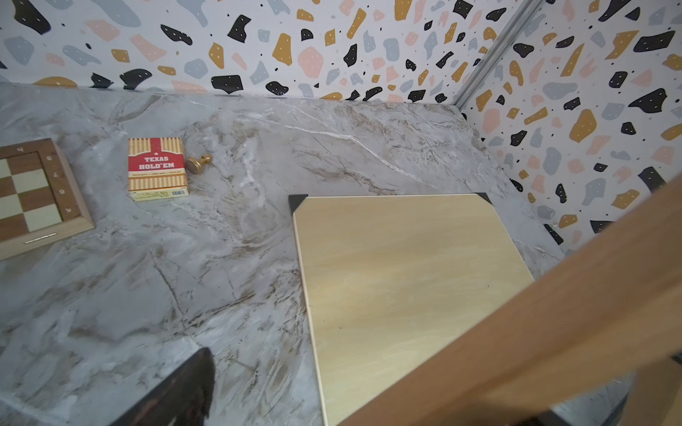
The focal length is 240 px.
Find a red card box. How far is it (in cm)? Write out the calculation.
Position in the image: (157, 167)
Edge pixels: (157, 137), (158, 199)
Size in pixels = √((158 − 157)² + (199 − 137)²) = 62 px
Actual size ≈ 9.2 cm
Distance = focal length × actual size / size in pixels = 240 × 9.2 / 62 = 35.6 cm
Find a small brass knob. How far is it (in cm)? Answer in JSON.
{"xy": [198, 162], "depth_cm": 35.8}
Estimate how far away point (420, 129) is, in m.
0.613
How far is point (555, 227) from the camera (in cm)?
59.8
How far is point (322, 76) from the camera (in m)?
0.544
